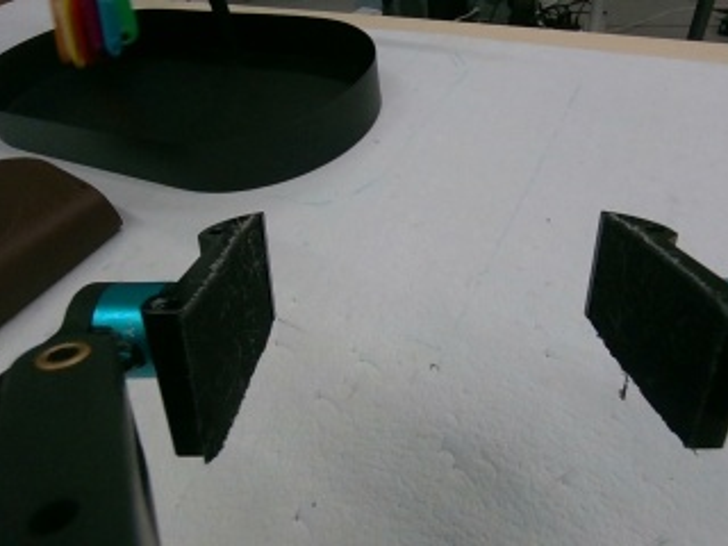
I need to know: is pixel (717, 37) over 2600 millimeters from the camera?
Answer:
no
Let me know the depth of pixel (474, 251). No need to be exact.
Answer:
204 millimeters
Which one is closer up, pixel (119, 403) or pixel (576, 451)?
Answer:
pixel (119, 403)
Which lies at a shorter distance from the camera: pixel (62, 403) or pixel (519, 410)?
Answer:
pixel (62, 403)
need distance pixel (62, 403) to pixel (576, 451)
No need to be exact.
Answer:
131 millimeters
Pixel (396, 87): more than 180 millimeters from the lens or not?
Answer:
yes
